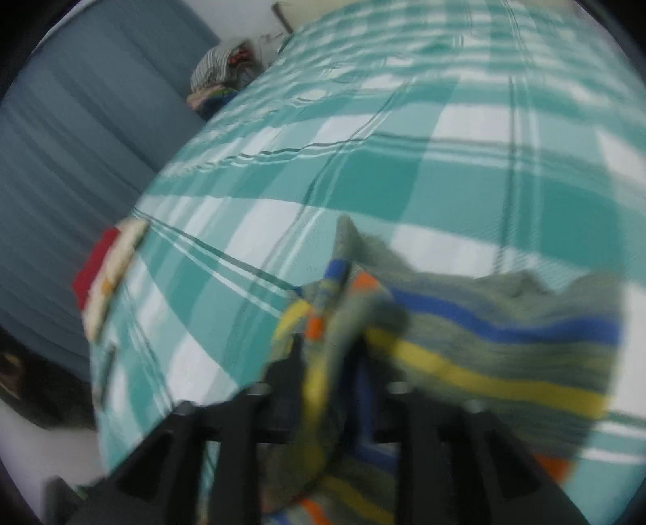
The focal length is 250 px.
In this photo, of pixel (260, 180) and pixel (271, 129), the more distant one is pixel (271, 129).
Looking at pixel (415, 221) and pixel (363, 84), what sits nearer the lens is pixel (415, 221).
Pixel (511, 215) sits 12.2 centimeters from the camera.
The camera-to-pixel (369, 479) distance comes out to 8.7 centimeters.
